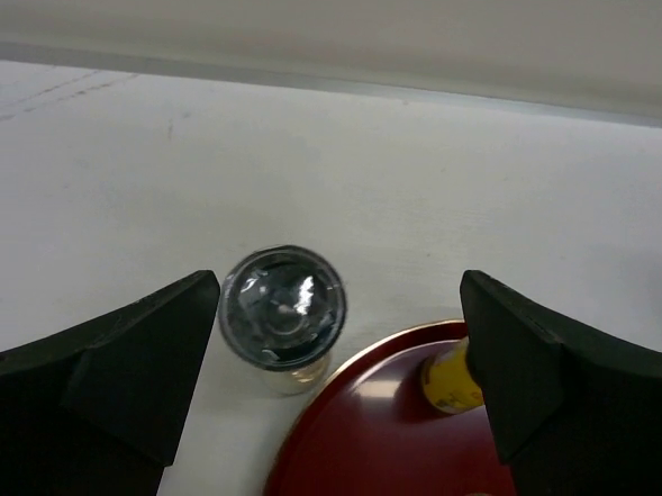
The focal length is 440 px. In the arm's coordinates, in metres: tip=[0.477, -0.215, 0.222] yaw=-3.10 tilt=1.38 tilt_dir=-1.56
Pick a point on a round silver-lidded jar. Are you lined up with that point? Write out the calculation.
Round silver-lidded jar: pixel (283, 301)
Spot straight below the gripper: (320, 335)
Error right in the image ~ -0.018 m
Error up in the image ~ 0.016 m
Image right, in the arm's axes = (cos(yaw), sin(yaw)) = (cos(-3.10), sin(-3.10)) = (-0.999, -0.042)
Image up, in the arm's axes = (-sin(yaw), cos(yaw)) = (0.042, -0.999)
Move = error right * image right + error up * image up = -0.018 * (-0.999, -0.042) + 0.016 * (0.042, -0.999) = (0.019, -0.015) m
Target = tip + move = (0.477, -0.215) + (0.019, -0.015) = (0.496, -0.230) m
Length of the move = sqrt(0.019**2 + (-0.015)**2) = 0.024 m
Lined up (within 0.02 m)? 0.024 >= 0.02, so no
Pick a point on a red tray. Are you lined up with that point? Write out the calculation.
Red tray: pixel (368, 436)
Spot straight below the gripper: (320, 335)
Error right in the image ~ 0.046 m
Error up in the image ~ -0.036 m
Image right, in the arm's axes = (cos(yaw), sin(yaw)) = (cos(-3.10), sin(-3.10)) = (-0.999, -0.042)
Image up, in the arm's axes = (-sin(yaw), cos(yaw)) = (0.042, -0.999)
Move = error right * image right + error up * image up = 0.046 * (-0.999, -0.042) + (-0.036) * (0.042, -0.999) = (-0.047, 0.034) m
Target = tip + move = (0.477, -0.215) + (-0.047, 0.034) = (0.430, -0.181) m
Length of the move = sqrt((-0.047)**2 + 0.034**2) = 0.058 m
Lined up (within 0.02 m)? 0.058 >= 0.02, so no
